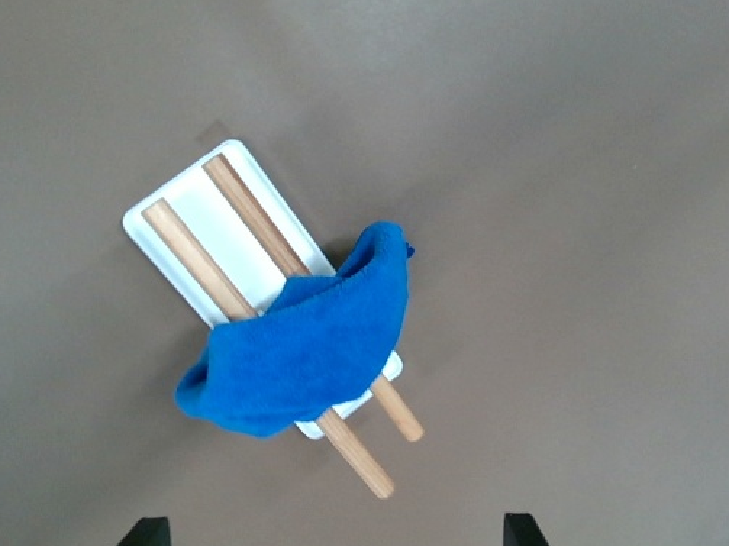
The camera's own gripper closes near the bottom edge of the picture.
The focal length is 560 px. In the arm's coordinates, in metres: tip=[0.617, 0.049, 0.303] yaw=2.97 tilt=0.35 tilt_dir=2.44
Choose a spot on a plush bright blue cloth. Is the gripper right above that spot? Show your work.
Plush bright blue cloth: at (273, 371)
Where the gripper would land: (272, 362)
Offset right in the picture ≈ 0.000 m
Offset up in the picture ≈ -0.005 m
Picture right, in the arm's axes = (cos(yaw), sin(yaw)) = (cos(2.97), sin(2.97)) = (-0.985, 0.171)
Picture up, in the arm's axes = (-sin(yaw), cos(yaw)) = (-0.171, -0.985)
Move = offset right × picture right + offset up × picture up = 0.000 × (-0.985, 0.171) + (-0.005) × (-0.171, -0.985) = (0.001, 0.005) m
New position = tip + move = (0.617, 0.049) + (0.001, 0.005) = (0.618, 0.054) m
Distance to move = √(0.001² + 0.005²) = 0.005 m
Lined up (within 0.02 m)? 0.005 < 0.02, so yes
